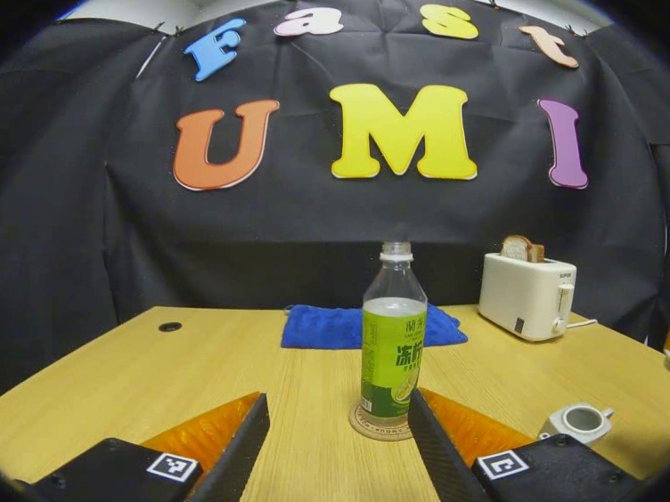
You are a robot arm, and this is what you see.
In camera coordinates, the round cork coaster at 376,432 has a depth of 21.8 centimeters.
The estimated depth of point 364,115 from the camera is 60.5 centimeters.
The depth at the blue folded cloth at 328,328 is 50.1 centimeters.
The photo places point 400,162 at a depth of 60.1 centimeters.
